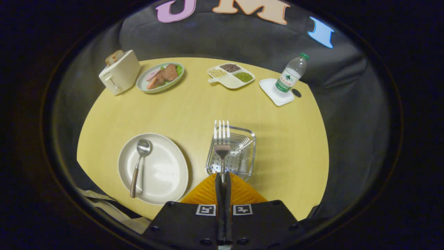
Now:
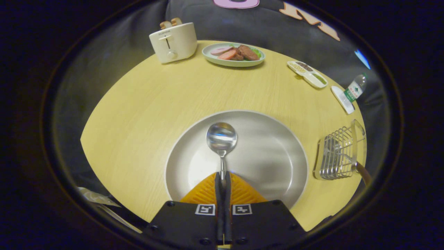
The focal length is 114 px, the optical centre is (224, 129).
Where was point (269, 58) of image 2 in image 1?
[193, 70]
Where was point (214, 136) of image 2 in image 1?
[139, 147]
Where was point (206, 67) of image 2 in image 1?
[140, 96]
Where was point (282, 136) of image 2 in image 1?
[174, 145]
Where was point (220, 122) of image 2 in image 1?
[141, 139]
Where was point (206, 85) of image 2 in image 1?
[138, 114]
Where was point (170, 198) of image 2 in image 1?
[126, 184]
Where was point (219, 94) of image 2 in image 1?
[144, 120]
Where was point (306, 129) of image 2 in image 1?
[204, 135]
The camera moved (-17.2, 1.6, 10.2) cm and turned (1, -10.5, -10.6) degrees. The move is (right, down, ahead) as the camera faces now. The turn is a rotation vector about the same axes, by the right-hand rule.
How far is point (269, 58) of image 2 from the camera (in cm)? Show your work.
In image 1: (193, 70)
Lens distortion: too large to triangulate
Depth ≈ 32.5 cm
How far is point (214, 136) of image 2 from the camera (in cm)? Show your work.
In image 1: (139, 147)
Lens distortion: too large to triangulate
Depth ≈ 16.7 cm
